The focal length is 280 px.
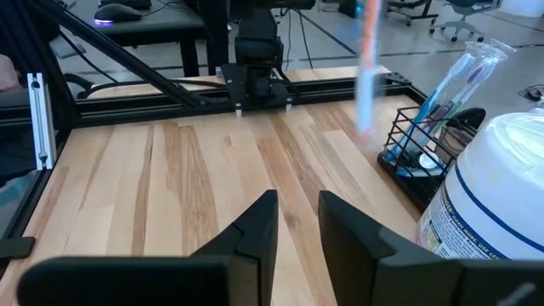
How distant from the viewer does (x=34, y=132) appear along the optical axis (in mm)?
420

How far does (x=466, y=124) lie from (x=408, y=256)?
0.620m

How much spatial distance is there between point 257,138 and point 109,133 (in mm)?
268

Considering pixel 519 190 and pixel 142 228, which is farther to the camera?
pixel 142 228

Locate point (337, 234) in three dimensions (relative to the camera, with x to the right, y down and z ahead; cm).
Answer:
(1.9, 2.4, 8.1)

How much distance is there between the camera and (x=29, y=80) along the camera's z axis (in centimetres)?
42.3

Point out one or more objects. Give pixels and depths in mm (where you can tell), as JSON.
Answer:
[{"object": "round white lidded tub", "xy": [492, 200], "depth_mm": 161}, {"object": "small black wire rack", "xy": [422, 145]}]

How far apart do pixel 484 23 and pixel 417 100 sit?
5515 mm

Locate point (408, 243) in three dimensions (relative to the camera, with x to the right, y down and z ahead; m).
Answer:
(0.032, 0.021, 0.065)

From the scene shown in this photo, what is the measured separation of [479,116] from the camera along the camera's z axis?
0.563 meters

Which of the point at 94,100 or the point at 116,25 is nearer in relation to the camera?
the point at 94,100

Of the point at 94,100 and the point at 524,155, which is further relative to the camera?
the point at 94,100

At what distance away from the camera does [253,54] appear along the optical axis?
49.8 centimetres

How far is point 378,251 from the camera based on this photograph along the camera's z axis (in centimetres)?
6.1

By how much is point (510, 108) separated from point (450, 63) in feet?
3.285

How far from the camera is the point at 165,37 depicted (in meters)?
0.828

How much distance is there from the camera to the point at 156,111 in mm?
529

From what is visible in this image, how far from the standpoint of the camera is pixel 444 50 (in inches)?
140.68
